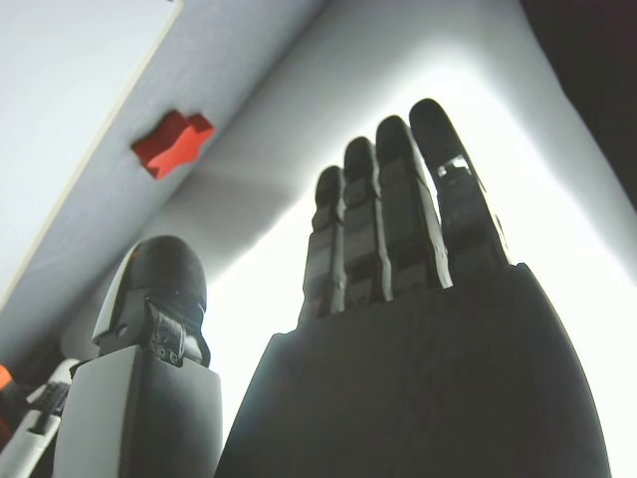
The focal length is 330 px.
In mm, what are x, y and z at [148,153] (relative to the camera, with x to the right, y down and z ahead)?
(-132, -69, 225)

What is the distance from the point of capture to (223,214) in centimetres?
37.2

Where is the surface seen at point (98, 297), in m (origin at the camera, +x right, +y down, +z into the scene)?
(-0.326, 0.058, 0.437)

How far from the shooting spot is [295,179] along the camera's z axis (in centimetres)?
33.0

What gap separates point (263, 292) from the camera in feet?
1.34

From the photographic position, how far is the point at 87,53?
0.430 ft

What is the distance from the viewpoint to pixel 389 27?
0.27 meters

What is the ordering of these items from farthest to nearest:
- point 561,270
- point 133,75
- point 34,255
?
point 561,270 > point 34,255 > point 133,75

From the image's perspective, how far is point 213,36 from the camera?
191mm

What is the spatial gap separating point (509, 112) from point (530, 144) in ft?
0.12

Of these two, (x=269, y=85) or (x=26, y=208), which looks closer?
(x=26, y=208)

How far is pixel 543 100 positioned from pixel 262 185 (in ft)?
0.88

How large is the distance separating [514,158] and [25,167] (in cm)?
34.0

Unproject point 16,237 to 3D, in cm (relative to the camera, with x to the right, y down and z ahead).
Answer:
(-19.6, -1.0, 19.3)

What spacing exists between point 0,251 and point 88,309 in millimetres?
304

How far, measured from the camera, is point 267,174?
13.13 inches

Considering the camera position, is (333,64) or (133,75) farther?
(333,64)

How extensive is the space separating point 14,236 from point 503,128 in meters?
0.36

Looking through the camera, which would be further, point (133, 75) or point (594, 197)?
point (594, 197)

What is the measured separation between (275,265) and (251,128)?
15.4cm

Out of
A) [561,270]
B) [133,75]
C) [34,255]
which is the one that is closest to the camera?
[133,75]

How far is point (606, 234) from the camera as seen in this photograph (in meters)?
0.30

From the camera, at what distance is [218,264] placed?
0.40 m
